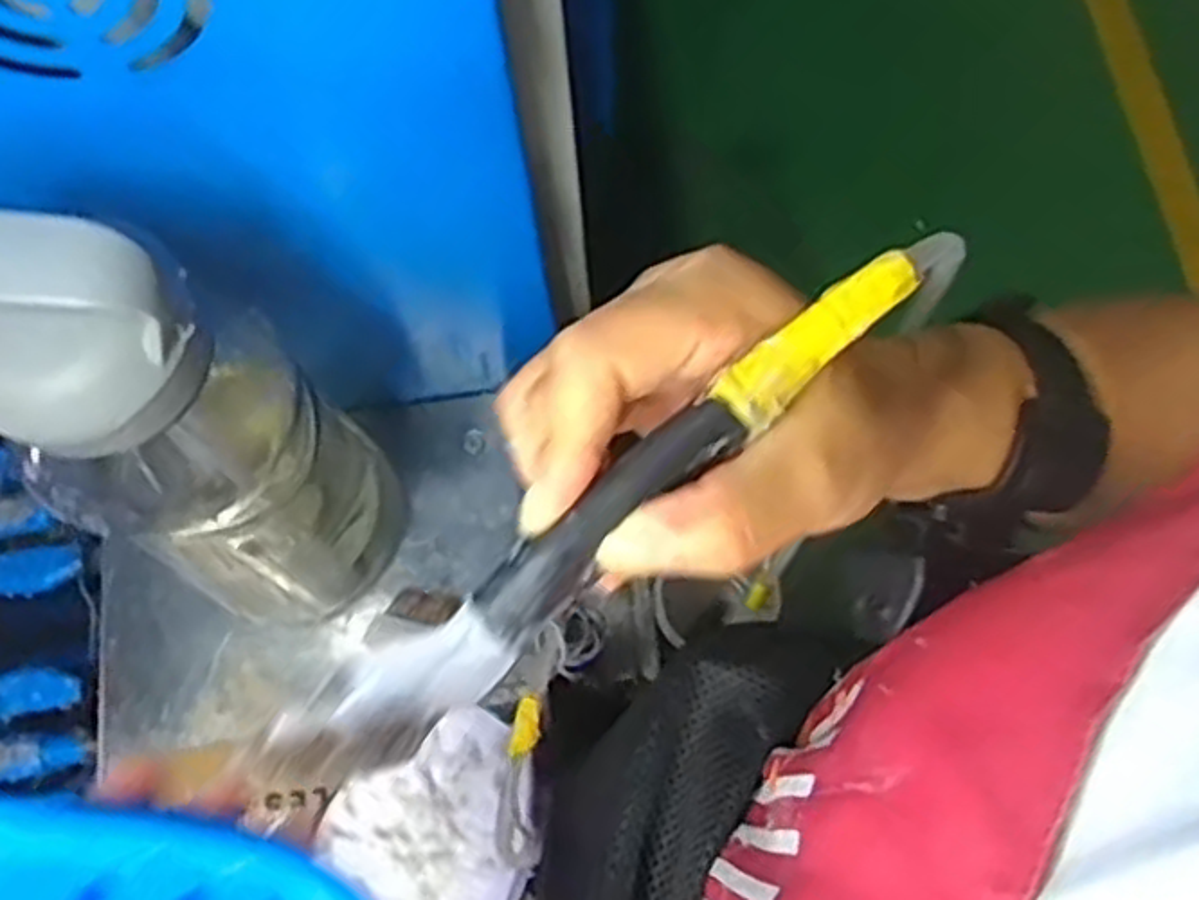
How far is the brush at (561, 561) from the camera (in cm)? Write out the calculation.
Opposite edges: (270, 779), (966, 242)
Real size across the view ≈ 19.0 cm
Size in the image = √((966 - 270)² + (779 - 242)²) = 879 px
Focal length ≈ 1080 px
Depth = focal length × real size / size in the image = 1080 × 19.0 / 879 = 23.3 cm
